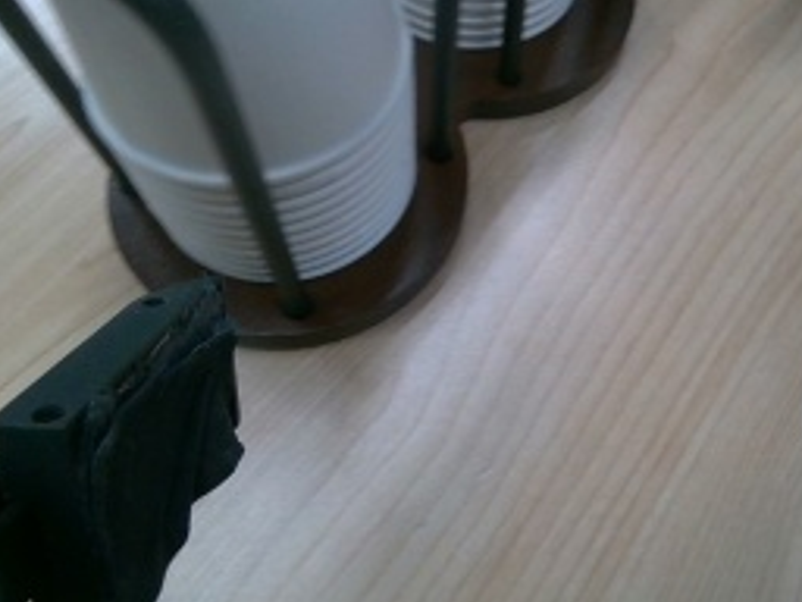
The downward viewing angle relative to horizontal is 65 degrees.
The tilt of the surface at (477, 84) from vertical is 82 degrees.
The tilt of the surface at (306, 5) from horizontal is 82 degrees.
